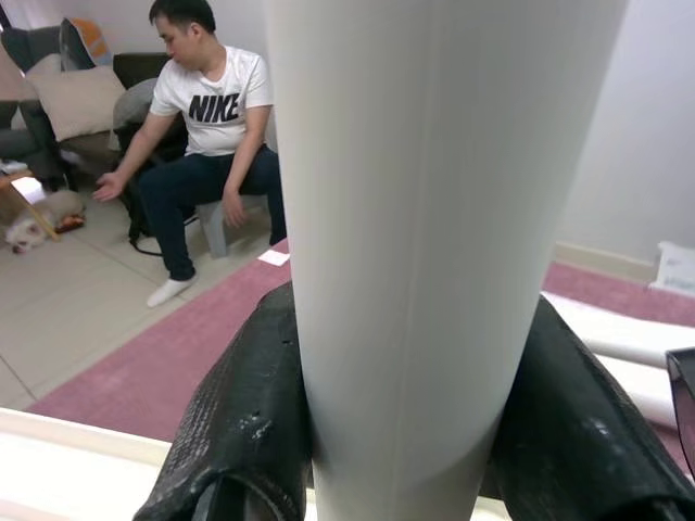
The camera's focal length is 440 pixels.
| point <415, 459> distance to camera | 2.4 in |
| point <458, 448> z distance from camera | 2.4 in |
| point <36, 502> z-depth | 11.3 in |
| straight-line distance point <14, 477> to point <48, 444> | 1.0 in |
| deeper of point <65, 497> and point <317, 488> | point <65, 497> |
